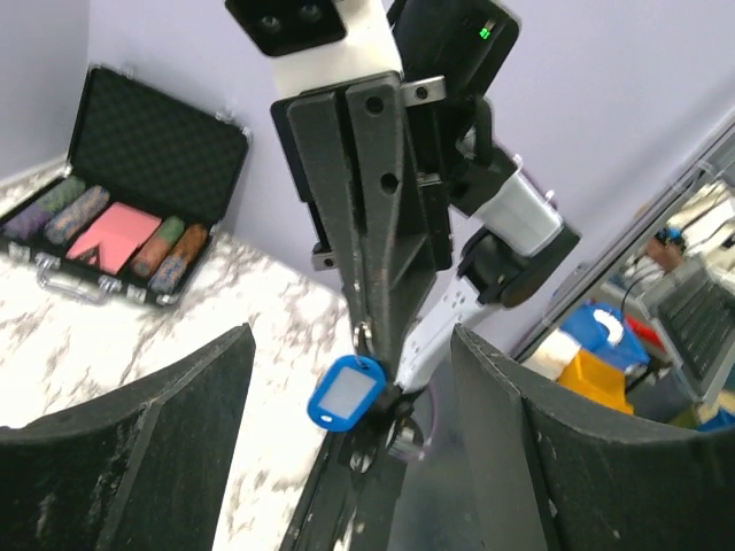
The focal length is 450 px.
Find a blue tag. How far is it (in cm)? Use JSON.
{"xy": [353, 383], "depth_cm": 17.9}
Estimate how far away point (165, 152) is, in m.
0.852
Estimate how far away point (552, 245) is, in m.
0.501
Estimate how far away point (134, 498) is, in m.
0.076
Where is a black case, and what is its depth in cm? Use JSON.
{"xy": [167, 160], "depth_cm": 85.8}
